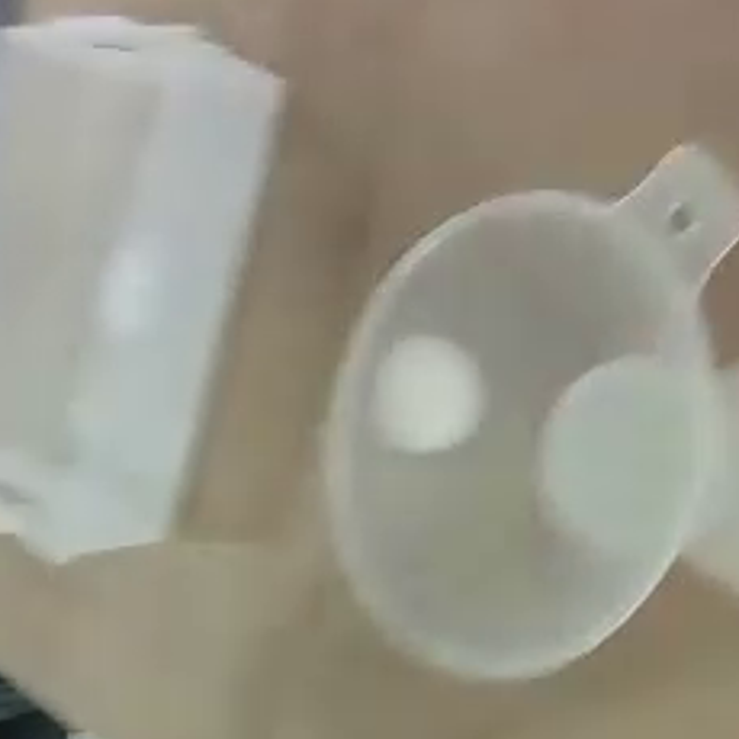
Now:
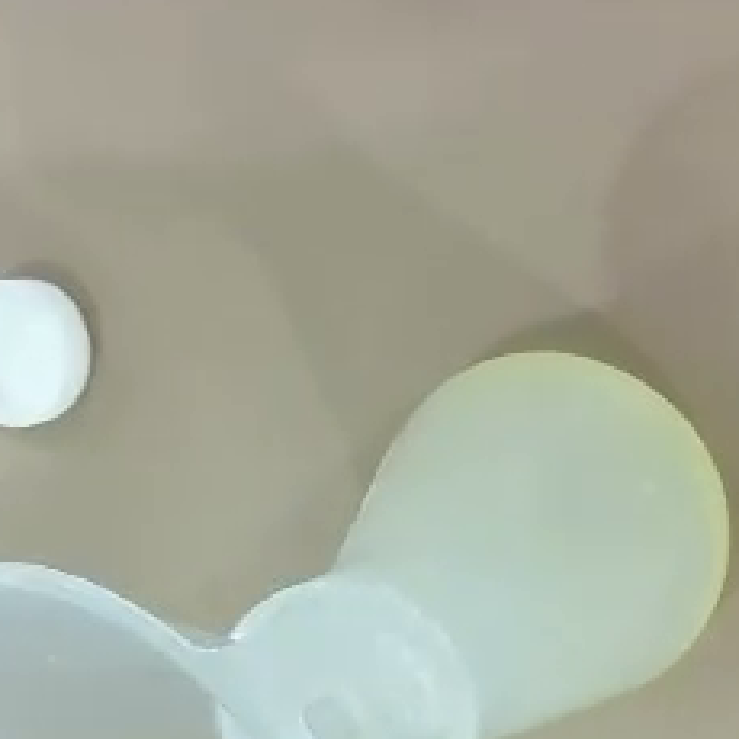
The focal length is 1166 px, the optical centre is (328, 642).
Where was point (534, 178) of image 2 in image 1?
out of view
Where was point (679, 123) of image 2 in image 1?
out of view
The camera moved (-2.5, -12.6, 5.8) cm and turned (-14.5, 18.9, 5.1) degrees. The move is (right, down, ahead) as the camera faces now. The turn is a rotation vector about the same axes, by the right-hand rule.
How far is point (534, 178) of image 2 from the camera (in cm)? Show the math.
Match in image 1: out of view, so can't triangulate
Estimated depth ≈ 31.6 cm
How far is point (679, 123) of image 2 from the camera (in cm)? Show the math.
Match in image 1: out of view, so can't triangulate
Estimated depth ≈ 29.4 cm
